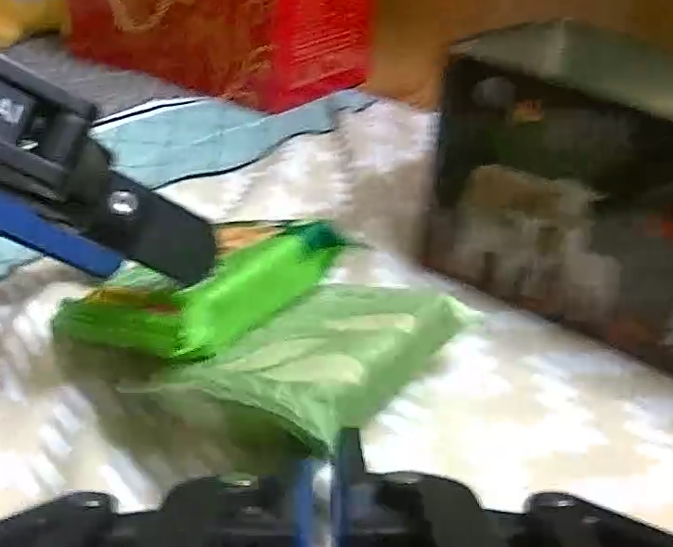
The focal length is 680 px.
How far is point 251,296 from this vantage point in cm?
18.7

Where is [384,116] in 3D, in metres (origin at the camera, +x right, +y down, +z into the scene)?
(0.028, -0.089, 0.387)

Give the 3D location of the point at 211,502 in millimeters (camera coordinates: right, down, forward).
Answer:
(-17, 31, 89)

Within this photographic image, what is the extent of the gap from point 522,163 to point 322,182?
0.116 m

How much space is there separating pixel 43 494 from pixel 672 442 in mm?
176

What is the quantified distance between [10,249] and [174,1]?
215mm

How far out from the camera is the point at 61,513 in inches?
3.24

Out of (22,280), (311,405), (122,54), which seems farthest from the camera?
(122,54)

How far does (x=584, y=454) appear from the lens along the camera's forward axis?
0.180 m

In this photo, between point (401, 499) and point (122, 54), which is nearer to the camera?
point (401, 499)

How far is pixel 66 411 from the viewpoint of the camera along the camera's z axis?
0.601ft

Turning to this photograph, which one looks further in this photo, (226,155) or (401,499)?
(226,155)

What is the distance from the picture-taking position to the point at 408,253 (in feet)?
0.869

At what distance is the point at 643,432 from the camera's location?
0.188 meters

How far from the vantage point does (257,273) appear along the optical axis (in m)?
0.189

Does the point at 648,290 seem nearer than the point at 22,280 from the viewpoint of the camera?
Yes

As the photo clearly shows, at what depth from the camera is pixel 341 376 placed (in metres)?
0.152

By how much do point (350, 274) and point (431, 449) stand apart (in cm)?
8.7

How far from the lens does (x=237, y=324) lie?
0.184 metres

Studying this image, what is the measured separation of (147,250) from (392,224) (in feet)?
0.449

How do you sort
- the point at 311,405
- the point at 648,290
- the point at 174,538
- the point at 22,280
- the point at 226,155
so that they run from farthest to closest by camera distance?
the point at 226,155 > the point at 22,280 > the point at 648,290 > the point at 311,405 > the point at 174,538

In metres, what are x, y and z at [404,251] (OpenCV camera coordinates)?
(0.026, -0.009, 0.265)

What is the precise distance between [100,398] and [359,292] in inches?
3.21
